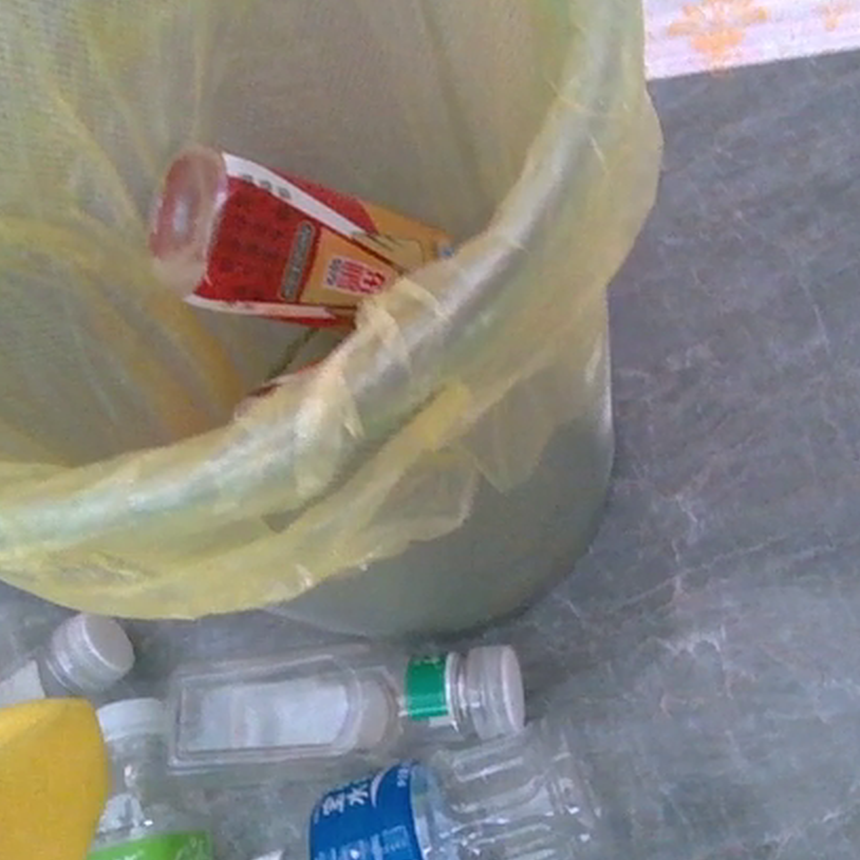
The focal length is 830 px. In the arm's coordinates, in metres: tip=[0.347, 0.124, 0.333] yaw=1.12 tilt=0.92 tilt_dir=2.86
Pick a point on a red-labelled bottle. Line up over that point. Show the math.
Red-labelled bottle: pixel (284, 237)
Where the gripper would land: (670, 802)
Offset right in the image ≈ -0.137 m
Offset up in the image ≈ 0.218 m
Image right, in the arm's axes = (cos(yaw), sin(yaw)) = (cos(1.12), sin(1.12)) = (0.436, 0.900)
Image up, in the arm's axes = (-sin(yaw), cos(yaw)) = (-0.900, 0.436)
Move = offset right · image right + offset up · image up = -0.137 · (0.436, 0.900) + 0.218 · (-0.900, 0.436) = (-0.256, -0.028) m
Goal = tip + move = (0.347, 0.124) + (-0.256, -0.028) = (0.091, 0.096) m
Length of the move = √((-0.256)² + (-0.028)²) = 0.258 m
Lined up already (within 0.02 m)? 0.258 ≥ 0.02, so no
